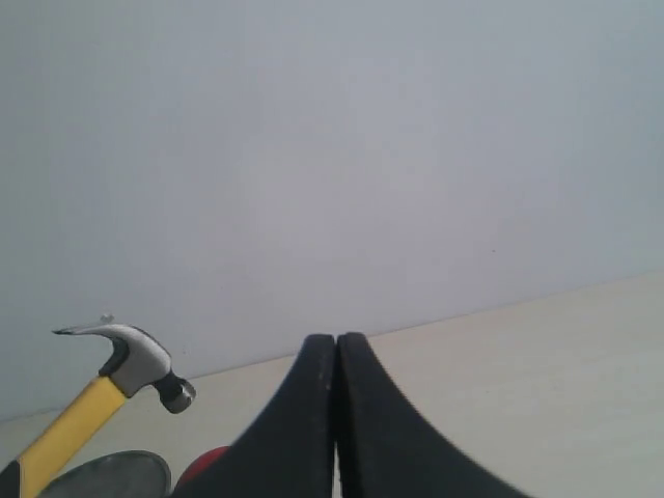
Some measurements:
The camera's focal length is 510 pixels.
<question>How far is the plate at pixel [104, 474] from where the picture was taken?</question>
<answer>About 0.513m</answer>
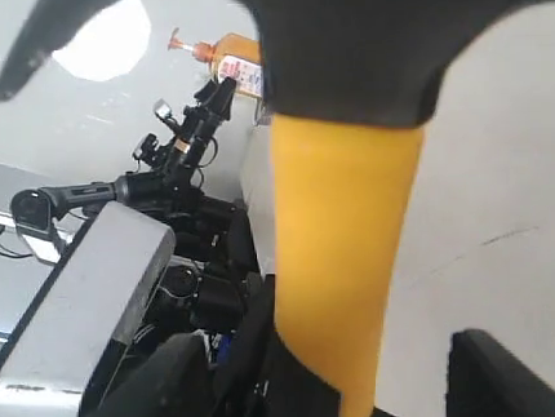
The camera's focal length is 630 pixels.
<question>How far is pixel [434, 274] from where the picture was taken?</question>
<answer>About 0.501m</answer>
